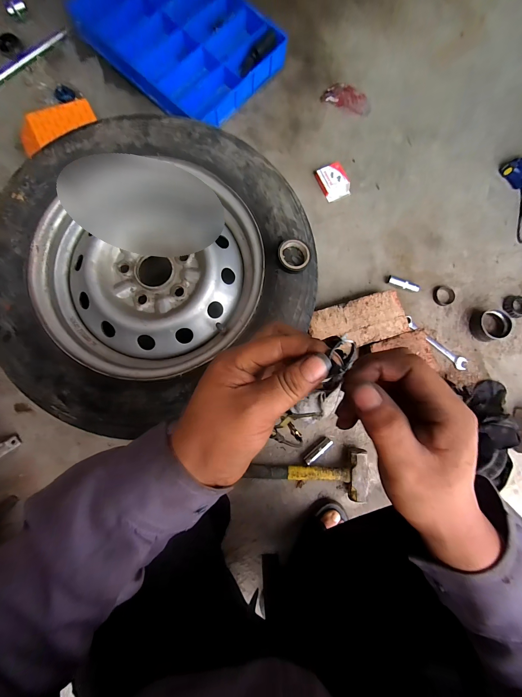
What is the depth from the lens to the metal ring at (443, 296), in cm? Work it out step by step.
Opposite edges: (432, 295), (455, 295)
True size parallel to the image plane ≈ 6.1 cm
Apparent size = 455 − 432 = 23 px
Focal length ≈ 270 px
Depth = focal length × true size / apparent size = 270 × 6.1 / 23 = 71.6 cm
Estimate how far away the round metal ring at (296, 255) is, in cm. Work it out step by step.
Opposite edges: (294, 239), (294, 272)
True size parallel to the image plane ≈ 5.8 cm
Apparent size = 272 − 239 = 33 px
Depth = focal length × true size / apparent size = 270 × 5.8 / 33 = 47.5 cm
